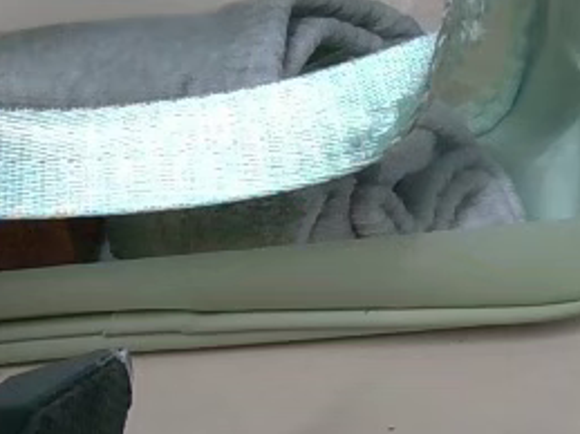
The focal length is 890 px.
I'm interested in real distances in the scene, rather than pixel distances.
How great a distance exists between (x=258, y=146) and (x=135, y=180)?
0.073 ft

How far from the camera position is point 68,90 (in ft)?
0.591

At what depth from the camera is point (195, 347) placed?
18.2 cm

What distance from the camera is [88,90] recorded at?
0.180 metres

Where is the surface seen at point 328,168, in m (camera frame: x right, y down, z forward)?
(0.007, -0.008, 0.155)

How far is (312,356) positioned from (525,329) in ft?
0.152

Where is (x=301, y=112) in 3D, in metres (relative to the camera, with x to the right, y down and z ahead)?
(0.002, -0.018, 0.161)

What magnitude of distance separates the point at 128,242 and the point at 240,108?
0.036 metres

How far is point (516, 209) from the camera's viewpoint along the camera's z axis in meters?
0.194

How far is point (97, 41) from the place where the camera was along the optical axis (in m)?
0.185

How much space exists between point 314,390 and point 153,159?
54mm

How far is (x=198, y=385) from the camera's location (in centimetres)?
17.3

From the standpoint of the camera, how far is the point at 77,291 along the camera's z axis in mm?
179

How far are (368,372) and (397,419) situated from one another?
0.044 feet

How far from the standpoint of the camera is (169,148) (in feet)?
0.527

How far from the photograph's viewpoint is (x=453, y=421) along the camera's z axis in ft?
0.540

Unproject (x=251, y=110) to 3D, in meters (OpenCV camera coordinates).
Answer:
(-0.007, -0.019, 0.162)

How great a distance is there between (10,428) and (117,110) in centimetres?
9.7
